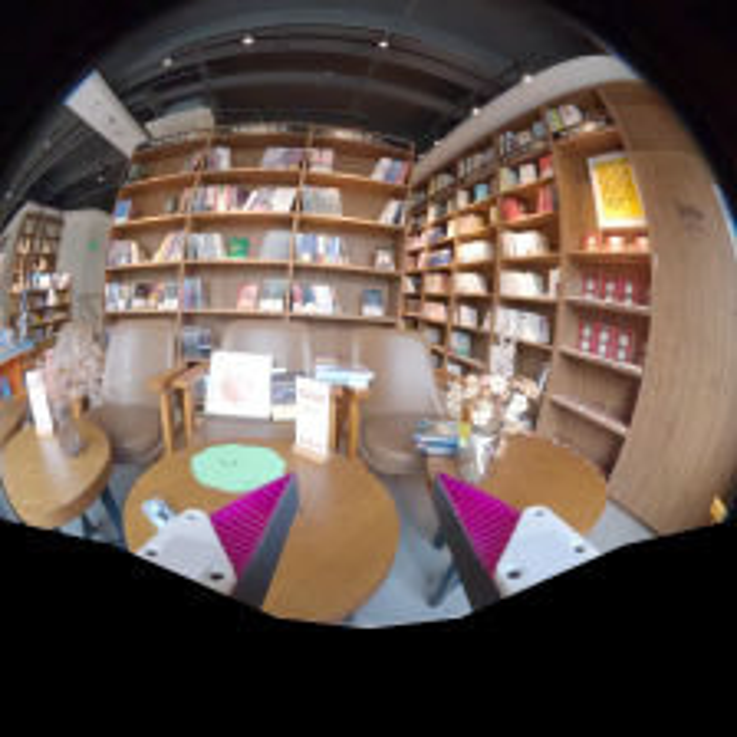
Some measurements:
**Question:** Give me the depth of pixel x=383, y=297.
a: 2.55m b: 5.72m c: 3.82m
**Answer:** a

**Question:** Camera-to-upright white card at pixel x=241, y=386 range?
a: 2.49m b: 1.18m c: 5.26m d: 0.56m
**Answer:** b

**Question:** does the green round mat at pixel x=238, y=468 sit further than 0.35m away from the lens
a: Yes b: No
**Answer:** a

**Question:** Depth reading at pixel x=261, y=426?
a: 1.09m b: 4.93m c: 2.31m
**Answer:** a

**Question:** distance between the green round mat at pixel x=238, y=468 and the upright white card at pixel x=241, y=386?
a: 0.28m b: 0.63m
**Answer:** b

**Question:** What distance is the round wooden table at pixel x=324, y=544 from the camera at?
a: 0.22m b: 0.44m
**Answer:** b

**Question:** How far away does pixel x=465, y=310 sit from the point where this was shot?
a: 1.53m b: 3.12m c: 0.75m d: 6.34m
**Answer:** b

